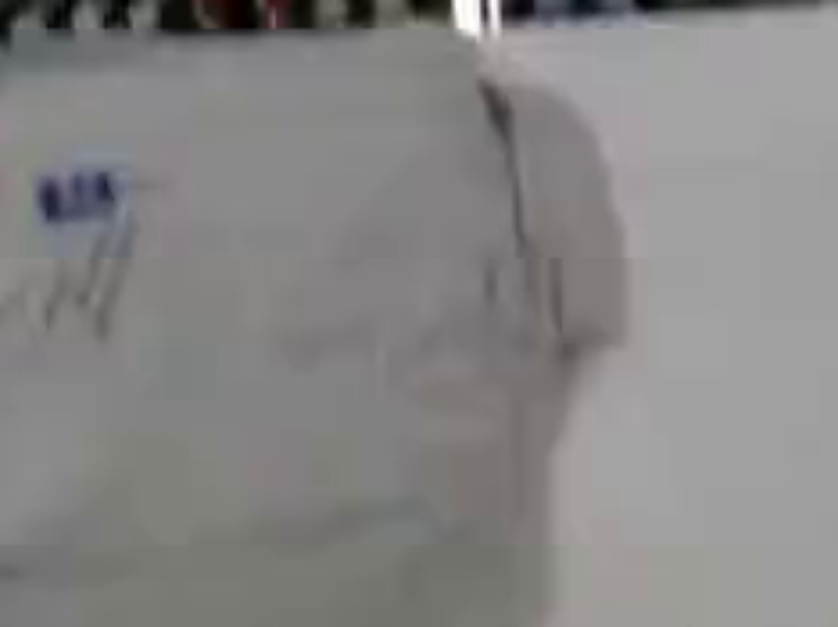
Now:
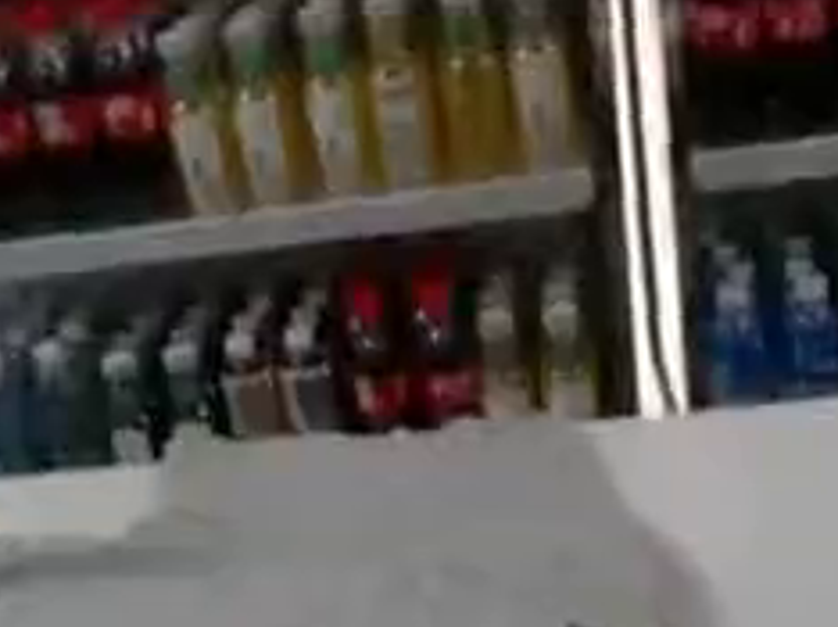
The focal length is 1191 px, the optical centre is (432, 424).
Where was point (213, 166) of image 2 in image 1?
out of view
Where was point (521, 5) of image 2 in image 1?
out of view
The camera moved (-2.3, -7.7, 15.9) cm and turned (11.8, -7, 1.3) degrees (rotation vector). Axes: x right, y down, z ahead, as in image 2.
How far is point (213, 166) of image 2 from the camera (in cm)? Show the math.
Same point in image 1: out of view, so can't triangulate
Depth by eye ≈ 125.1 cm
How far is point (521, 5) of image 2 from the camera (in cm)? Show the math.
Same point in image 1: out of view, so can't triangulate
Depth by eye ≈ 116.8 cm
